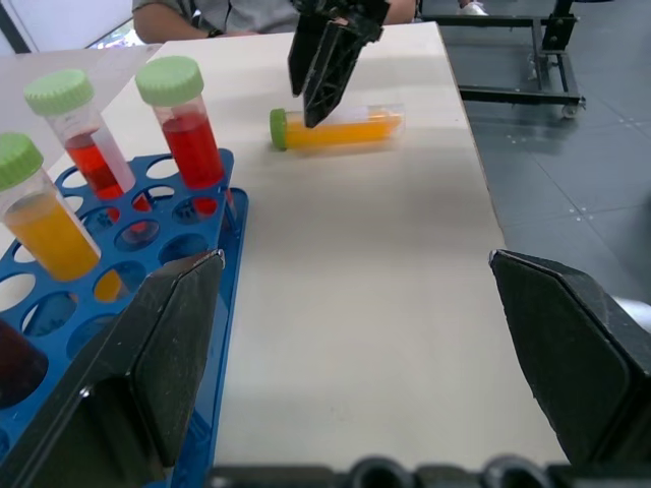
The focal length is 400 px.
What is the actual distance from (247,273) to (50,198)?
0.390 feet

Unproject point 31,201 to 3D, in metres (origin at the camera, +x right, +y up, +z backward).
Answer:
(-0.134, 0.020, -0.180)

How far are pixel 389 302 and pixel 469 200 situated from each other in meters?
0.111

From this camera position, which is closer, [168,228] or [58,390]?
[58,390]

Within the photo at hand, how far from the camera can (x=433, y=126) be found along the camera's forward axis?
1.216ft

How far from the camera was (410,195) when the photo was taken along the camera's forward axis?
0.305 metres

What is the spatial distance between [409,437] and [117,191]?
0.227 meters

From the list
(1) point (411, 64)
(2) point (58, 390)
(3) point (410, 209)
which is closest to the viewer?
(2) point (58, 390)

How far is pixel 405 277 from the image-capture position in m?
0.251

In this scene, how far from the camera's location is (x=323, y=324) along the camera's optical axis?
0.232 metres

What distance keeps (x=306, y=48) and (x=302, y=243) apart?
140 millimetres

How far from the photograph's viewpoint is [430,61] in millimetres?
470

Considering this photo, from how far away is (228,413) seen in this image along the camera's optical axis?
7.94 inches

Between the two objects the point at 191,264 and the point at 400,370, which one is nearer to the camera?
the point at 191,264

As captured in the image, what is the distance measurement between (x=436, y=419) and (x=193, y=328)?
0.150m

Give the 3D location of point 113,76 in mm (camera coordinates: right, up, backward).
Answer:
(-275, 220, -514)

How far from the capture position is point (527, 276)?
8.4 centimetres

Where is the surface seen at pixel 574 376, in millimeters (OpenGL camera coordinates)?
(44, -23, -70)

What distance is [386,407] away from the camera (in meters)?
0.195

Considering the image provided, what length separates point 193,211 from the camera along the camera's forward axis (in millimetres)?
256

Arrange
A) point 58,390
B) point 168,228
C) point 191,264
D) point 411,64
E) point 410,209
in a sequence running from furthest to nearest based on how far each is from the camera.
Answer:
point 411,64, point 410,209, point 168,228, point 191,264, point 58,390

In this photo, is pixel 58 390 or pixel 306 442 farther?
pixel 306 442

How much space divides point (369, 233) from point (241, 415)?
0.144 meters
